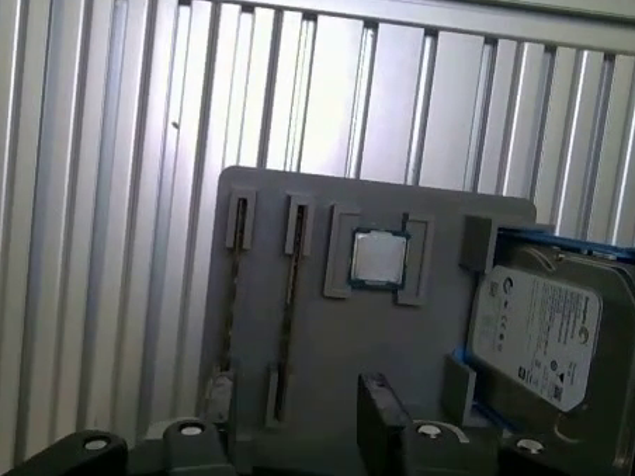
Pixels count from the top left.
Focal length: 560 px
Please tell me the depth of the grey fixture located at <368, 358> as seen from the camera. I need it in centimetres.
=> 36.2 centimetres
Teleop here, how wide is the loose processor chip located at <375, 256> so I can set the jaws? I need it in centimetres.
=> 3.5 centimetres
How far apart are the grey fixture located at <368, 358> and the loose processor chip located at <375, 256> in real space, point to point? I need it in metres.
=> 0.070 metres
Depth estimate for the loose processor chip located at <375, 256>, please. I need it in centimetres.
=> 34.5 centimetres
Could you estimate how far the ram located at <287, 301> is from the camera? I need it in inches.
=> 13.9 inches
